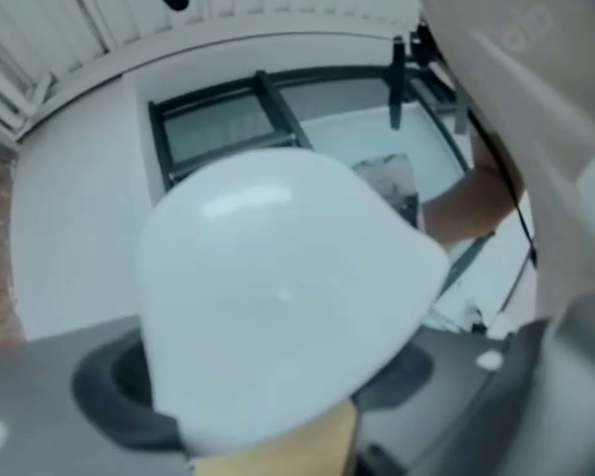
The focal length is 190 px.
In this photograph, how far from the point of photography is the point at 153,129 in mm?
941

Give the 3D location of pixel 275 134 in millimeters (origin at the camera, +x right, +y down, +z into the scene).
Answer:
(-134, -706, 1190)

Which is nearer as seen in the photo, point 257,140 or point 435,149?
point 257,140

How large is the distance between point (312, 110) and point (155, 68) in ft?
4.226

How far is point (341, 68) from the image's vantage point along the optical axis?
150.3 cm

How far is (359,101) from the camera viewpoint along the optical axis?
5.382 feet

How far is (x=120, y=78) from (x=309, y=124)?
1.495m

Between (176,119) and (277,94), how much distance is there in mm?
861

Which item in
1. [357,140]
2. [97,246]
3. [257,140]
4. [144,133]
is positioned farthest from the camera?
[357,140]

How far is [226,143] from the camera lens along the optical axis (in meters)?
1.279

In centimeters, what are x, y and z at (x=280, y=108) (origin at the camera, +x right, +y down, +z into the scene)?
(-9.4, -92.1, 119.3)

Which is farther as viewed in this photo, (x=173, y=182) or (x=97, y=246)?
(x=173, y=182)

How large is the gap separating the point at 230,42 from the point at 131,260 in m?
1.584

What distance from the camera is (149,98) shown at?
95.0 cm

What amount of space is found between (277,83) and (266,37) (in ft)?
1.353

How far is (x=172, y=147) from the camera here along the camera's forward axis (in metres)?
1.161

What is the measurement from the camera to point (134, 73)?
2.405 ft

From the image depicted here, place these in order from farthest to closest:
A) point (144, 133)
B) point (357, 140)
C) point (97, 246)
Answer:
point (357, 140), point (144, 133), point (97, 246)

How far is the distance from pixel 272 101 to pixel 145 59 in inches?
39.20

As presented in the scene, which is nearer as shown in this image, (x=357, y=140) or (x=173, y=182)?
(x=173, y=182)

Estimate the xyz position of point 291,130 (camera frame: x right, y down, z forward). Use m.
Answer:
(-0.019, -0.725, 1.186)

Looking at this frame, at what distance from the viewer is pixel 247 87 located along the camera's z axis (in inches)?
51.31

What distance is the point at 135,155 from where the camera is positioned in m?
0.687
